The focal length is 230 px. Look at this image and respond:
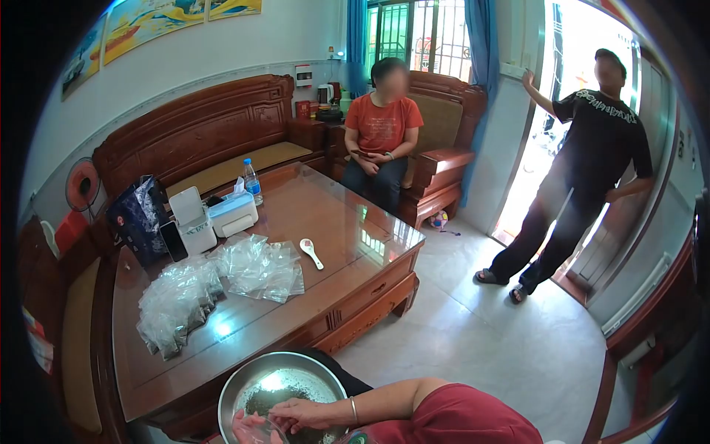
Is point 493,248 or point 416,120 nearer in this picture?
point 416,120

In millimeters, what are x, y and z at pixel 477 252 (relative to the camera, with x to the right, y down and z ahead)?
(875, 58, 1605)

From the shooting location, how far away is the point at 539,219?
3.432ft

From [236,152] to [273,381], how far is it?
1.999 m

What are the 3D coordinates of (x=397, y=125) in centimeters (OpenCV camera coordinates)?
(20.3, -75.2, 128.8)

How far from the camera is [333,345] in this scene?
753mm

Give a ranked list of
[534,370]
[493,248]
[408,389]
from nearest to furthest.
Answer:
1. [408,389]
2. [534,370]
3. [493,248]

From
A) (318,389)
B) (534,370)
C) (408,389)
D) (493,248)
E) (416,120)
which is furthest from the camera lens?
(493,248)

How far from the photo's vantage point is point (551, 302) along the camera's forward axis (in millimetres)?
1277

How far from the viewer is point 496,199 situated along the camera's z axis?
1.563m

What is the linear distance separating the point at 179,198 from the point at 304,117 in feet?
6.431

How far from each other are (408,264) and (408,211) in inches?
23.43

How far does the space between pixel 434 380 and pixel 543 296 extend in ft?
5.210

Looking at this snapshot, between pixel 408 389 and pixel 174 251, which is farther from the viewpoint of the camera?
pixel 174 251

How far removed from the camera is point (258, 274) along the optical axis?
2.105 ft

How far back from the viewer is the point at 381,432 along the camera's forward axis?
9.40 inches

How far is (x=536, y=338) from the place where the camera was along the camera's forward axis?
104.1cm

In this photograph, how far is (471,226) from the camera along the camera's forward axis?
1876 mm

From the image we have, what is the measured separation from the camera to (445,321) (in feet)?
3.827

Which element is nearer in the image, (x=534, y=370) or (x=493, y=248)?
(x=534, y=370)

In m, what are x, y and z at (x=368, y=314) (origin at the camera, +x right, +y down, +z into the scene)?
(0.012, 0.263, 0.825)

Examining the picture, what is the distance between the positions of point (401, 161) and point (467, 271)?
34.88 inches

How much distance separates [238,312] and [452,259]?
1394mm
